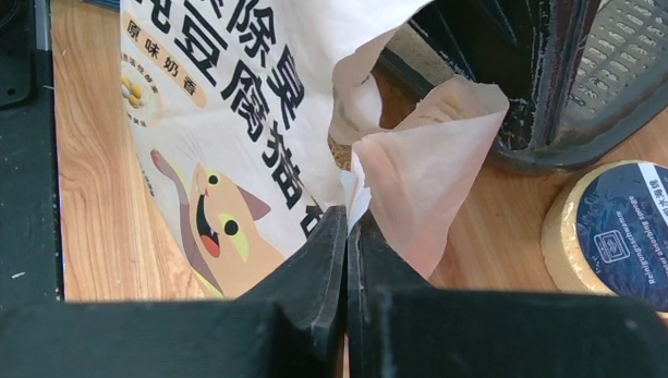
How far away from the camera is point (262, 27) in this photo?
14.6 cm

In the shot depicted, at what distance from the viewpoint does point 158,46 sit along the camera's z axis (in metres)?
0.191

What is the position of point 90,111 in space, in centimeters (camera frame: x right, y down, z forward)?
(-19.7, -6.3, 37.9)

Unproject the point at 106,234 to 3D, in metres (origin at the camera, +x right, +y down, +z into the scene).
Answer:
(-0.166, 0.033, 0.346)

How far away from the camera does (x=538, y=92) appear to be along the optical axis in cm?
12.6

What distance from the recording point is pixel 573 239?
29.1cm

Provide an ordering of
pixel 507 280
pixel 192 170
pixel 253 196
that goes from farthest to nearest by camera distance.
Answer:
pixel 507 280
pixel 192 170
pixel 253 196

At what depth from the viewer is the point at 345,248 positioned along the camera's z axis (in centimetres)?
10.9

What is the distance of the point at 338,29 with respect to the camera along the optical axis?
11.1 centimetres

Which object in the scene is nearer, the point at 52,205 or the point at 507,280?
the point at 507,280

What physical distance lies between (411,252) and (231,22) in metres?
0.100

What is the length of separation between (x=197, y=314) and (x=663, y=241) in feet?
1.091

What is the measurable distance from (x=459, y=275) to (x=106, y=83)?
0.318 meters

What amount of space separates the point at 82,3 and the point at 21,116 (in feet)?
0.383

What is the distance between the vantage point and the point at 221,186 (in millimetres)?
208

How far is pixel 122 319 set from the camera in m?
0.035

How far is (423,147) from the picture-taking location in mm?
146

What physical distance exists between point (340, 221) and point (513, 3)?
0.072 metres

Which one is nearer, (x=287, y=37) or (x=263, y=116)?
(x=287, y=37)

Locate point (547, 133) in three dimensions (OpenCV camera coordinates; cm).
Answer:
(6.5, -1.7, 13.9)

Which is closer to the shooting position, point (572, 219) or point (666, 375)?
point (666, 375)

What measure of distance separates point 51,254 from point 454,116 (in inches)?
12.53

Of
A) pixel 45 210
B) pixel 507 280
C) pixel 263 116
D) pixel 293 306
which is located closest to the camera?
pixel 293 306
